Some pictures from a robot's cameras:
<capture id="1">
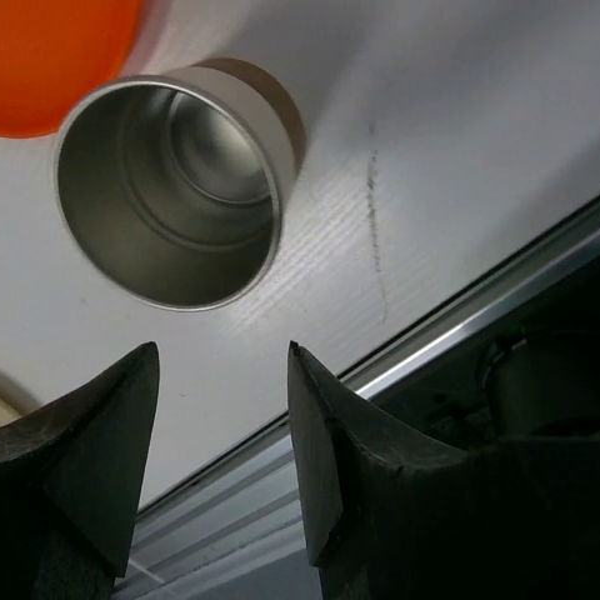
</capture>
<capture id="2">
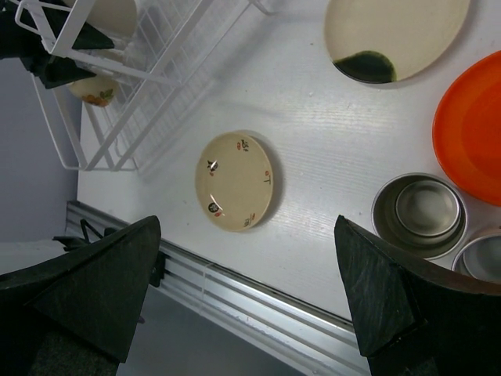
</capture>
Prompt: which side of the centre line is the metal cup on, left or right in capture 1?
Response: left

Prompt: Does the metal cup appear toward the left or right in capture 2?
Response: right

